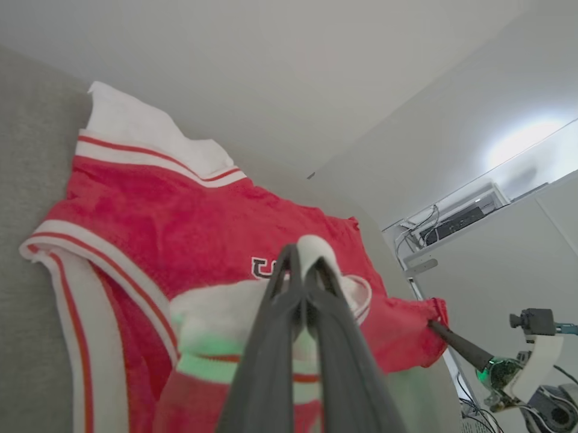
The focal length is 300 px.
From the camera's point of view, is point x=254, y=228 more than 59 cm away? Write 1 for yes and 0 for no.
0
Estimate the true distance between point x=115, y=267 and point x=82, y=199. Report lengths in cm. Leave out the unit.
5.0
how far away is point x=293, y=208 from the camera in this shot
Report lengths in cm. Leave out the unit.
36.6
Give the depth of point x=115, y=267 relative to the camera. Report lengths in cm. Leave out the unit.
18.1
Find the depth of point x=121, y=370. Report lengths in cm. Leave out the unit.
15.8
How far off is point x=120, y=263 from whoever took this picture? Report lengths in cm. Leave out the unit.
18.4
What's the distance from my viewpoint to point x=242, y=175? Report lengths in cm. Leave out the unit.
32.7
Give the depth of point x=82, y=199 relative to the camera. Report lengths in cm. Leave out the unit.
19.0
